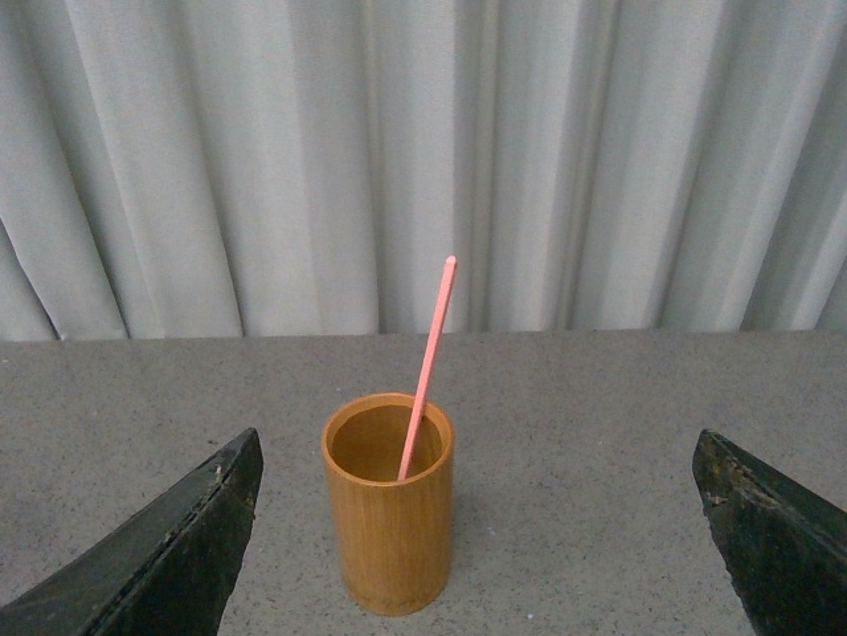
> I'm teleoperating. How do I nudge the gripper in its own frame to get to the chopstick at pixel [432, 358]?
Left: 0.004 m, down: 0.119 m, forward: 0.206 m
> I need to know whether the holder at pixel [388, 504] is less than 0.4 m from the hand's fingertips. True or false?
True
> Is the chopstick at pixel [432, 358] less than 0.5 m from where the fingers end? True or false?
True
